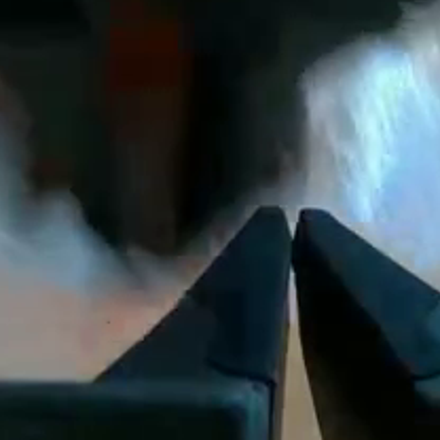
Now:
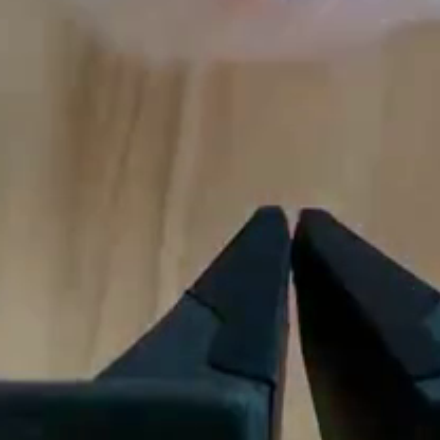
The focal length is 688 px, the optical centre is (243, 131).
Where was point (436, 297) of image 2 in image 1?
on the gripper
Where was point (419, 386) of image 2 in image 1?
on the gripper
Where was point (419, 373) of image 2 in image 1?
on the gripper
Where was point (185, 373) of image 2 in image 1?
on the gripper
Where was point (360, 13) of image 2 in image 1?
hidden
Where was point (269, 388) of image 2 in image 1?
on the gripper
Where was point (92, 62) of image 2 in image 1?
out of view
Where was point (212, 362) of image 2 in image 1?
on the gripper
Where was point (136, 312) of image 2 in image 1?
out of view
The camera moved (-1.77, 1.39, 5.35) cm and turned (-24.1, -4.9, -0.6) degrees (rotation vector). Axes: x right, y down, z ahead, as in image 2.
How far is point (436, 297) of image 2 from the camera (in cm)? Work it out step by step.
Match in image 1: it moves with the camera, so can't triangulate
Depth ~ 7.5 cm
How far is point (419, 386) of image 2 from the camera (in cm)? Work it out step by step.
Match in image 1: it moves with the camera, so can't triangulate
Depth ~ 5.8 cm
